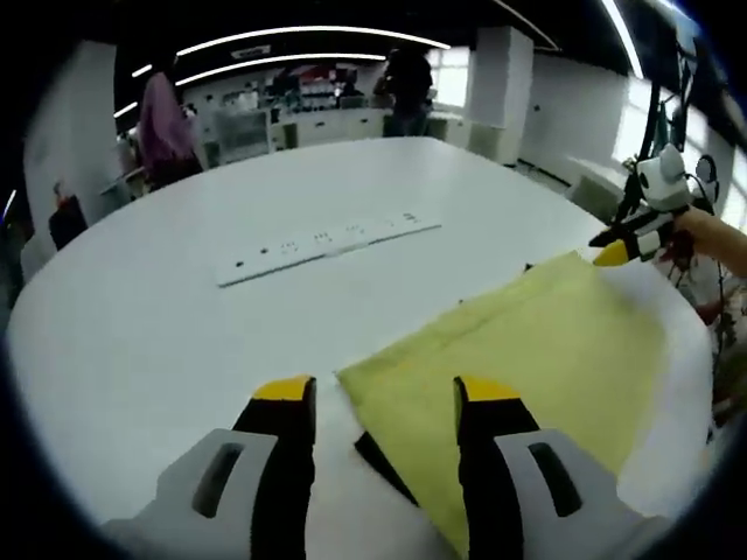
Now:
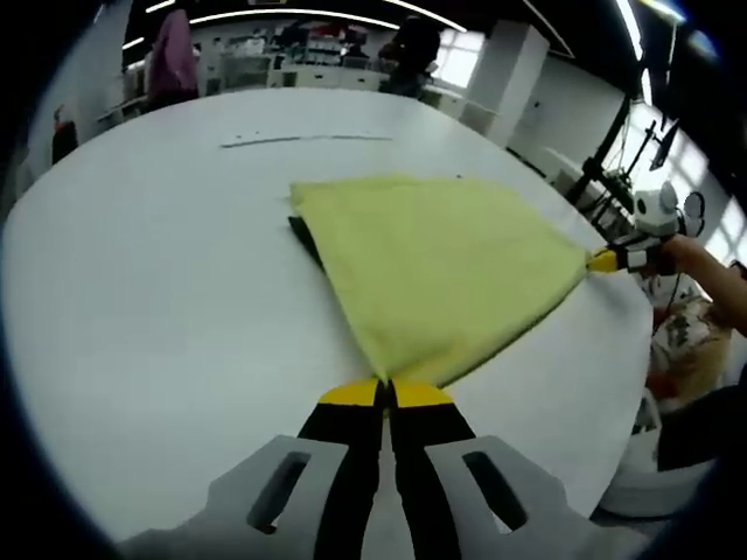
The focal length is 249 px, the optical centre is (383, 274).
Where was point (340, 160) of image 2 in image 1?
[395, 299]
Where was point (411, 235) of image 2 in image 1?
hidden
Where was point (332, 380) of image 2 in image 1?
out of view
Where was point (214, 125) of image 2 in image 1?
[207, 232]
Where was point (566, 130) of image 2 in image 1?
[571, 127]
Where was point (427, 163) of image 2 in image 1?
[499, 263]
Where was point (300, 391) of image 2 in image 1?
out of view
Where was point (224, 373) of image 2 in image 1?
out of view
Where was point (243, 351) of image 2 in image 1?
out of view
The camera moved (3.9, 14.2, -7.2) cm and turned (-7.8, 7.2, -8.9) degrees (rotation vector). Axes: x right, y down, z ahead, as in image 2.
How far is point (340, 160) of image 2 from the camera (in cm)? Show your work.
In image 1: (395, 299)
Lens distortion: too large to triangulate
Depth ≈ 30.1 cm
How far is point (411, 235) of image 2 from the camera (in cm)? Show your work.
In image 1: hidden, so can't triangulate
Depth ≈ 21.2 cm
